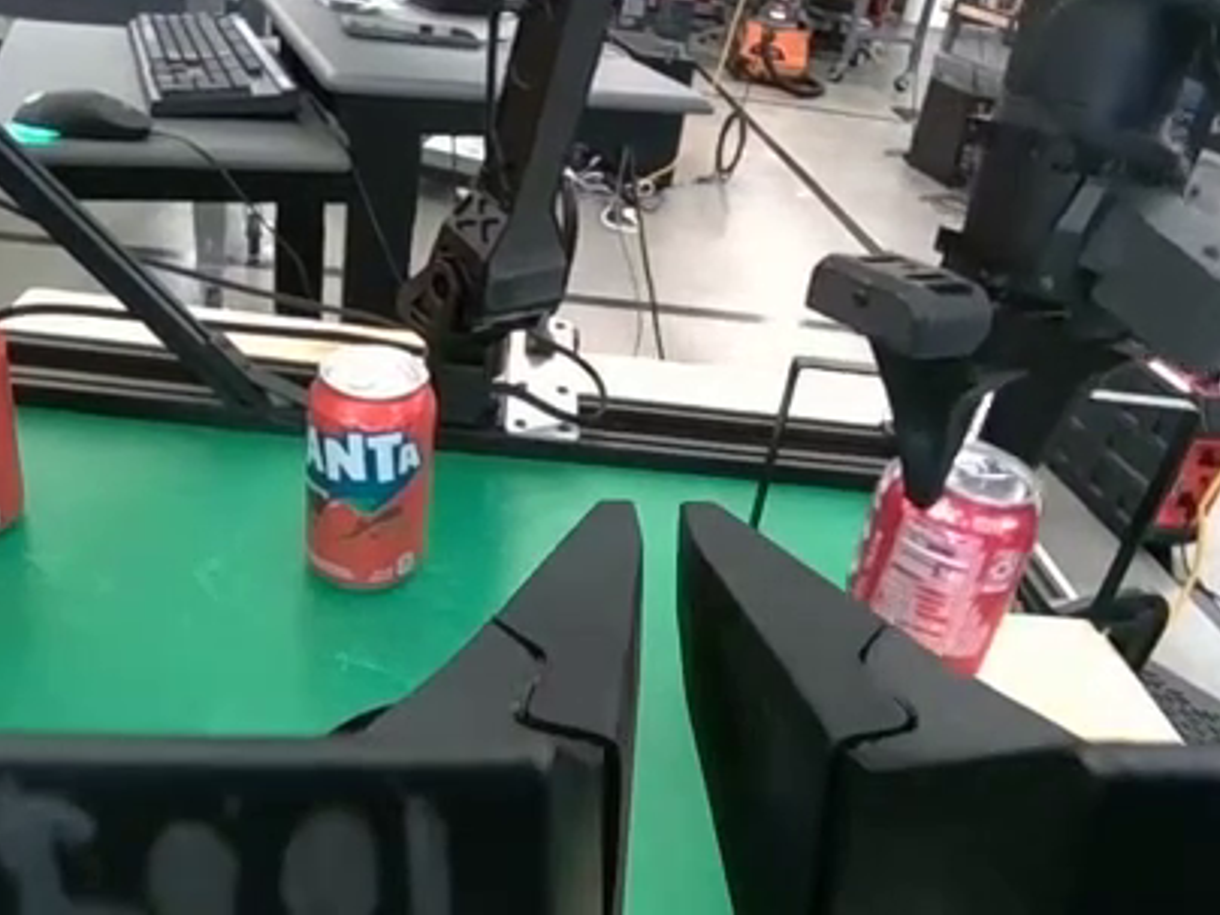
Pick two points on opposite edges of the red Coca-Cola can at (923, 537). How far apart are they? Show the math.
Physical span ≈ 6.1 cm
Edge pixels: (870, 516), (1018, 576)
Span in the image = √((1018 − 870)² + (576 − 516)²) = 160 px
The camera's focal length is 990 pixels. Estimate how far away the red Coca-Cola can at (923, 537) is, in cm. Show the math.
Depth = focal length × physical span / span in the image = 990 × 6.1 / 160 = 37.7 cm
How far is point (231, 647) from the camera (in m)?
0.49
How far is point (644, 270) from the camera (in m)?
3.24
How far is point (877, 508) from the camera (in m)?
0.41
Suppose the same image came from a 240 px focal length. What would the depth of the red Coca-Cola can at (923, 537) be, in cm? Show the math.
Depth = focal length × physical span / span in the image = 240 × 6.1 / 160 = 9.2 cm
